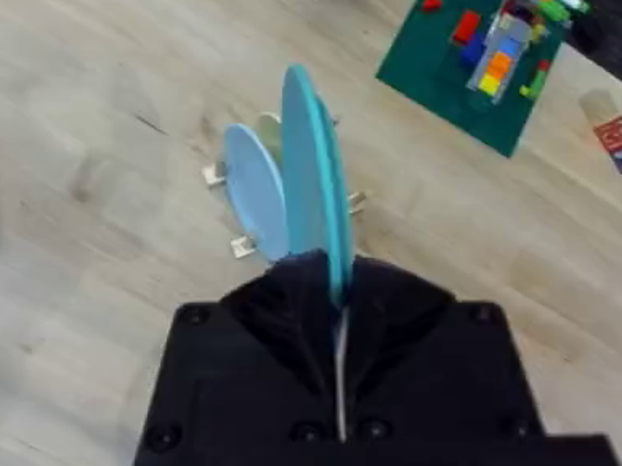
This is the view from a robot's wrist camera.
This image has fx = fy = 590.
<question>So how far away from us is the surface at (119, 397) in this picture? A rough figure will do.</question>
<answer>roughly 49 centimeters</answer>
<question>Range to the surface at (29, 313)? A rough figure will do.</question>
<answer>roughly 48 centimeters</answer>
<question>From this vantage point, how far off is the surface at (100, 319)? A rough figure will do.</question>
<answer>roughly 49 centimeters</answer>
<question>I wonder if the light blue plate located at (250, 184) is further away from the camera than the surface at (555, 167).</question>
<answer>no</answer>
<question>Estimate how far from the lens the baseplate located at (438, 68) is. A rough figure will do.</question>
<answer>roughly 58 centimeters</answer>
<question>Along the viewing direction, how far away is the rack located at (234, 241)? A rough figure will do.</question>
<answer>roughly 51 centimeters</answer>
<question>Tell me which of the surface at (117, 249) and the surface at (600, 172) is more distant from the lens.</question>
<answer>the surface at (600, 172)</answer>
<question>the surface at (121, 40) further than 91 centimeters from cam</question>
<answer>no</answer>
